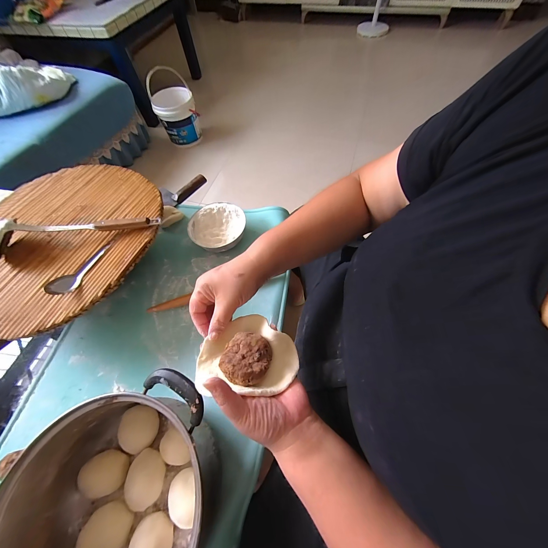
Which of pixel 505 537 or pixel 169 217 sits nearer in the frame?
pixel 505 537

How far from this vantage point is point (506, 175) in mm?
162

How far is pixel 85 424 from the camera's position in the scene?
0.351 metres

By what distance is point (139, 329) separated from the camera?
525 mm

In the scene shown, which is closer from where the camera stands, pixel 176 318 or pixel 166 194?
pixel 176 318

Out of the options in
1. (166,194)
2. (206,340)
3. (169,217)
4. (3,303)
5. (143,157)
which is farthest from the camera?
(143,157)

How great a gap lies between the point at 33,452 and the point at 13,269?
37.0 cm

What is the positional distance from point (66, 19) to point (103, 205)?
1.867 meters

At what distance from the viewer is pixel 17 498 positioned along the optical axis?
11.58 inches

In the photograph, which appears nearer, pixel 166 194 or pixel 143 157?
pixel 166 194

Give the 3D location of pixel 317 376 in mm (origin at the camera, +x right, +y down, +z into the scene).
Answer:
(58, 138, 311)

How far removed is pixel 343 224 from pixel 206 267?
375 mm

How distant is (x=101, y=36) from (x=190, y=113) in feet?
1.940

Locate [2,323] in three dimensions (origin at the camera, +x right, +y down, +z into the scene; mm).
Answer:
(-488, 88, 413)

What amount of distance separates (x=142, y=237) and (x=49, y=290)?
0.582ft

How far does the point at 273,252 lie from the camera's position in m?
0.283

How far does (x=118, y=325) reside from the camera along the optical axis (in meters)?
0.533

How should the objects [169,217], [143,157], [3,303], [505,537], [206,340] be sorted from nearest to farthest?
[505,537], [206,340], [3,303], [169,217], [143,157]

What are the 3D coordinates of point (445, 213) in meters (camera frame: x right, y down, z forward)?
(0.139, -0.049, 0.187)

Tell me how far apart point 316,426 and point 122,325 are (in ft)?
1.619

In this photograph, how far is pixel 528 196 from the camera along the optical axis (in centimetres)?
14.9

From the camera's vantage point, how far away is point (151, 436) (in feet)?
1.340

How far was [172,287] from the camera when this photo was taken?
566 millimetres
